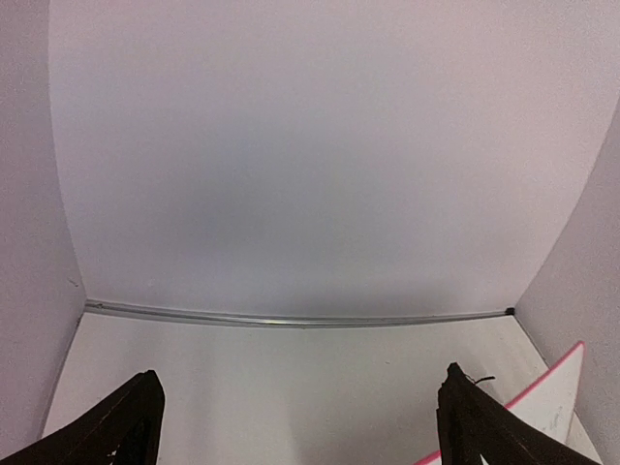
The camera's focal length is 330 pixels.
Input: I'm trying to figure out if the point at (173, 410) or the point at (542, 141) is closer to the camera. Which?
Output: The point at (173, 410).
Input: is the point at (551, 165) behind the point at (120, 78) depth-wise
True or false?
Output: True.
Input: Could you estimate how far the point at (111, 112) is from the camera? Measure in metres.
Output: About 0.440m.
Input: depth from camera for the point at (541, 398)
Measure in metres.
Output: About 0.295m.
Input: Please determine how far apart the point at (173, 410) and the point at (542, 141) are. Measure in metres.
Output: About 0.855m.
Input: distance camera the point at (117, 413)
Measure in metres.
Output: About 0.067m.
